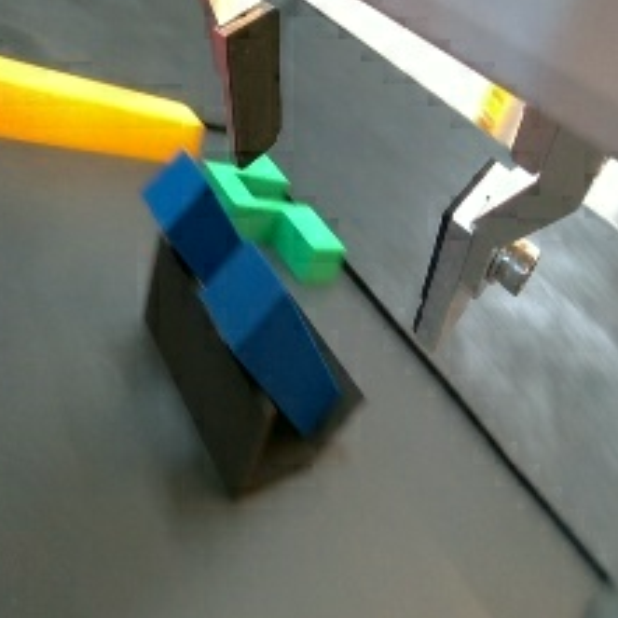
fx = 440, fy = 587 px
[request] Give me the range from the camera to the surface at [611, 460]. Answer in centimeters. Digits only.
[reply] 33.5
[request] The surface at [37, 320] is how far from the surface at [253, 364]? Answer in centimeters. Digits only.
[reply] 13.9
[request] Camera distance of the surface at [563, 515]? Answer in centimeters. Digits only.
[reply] 32.8
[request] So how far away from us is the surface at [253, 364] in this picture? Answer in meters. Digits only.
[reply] 0.196
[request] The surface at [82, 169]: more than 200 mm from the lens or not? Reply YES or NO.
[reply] YES
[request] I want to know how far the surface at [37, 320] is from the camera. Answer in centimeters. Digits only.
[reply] 24.5
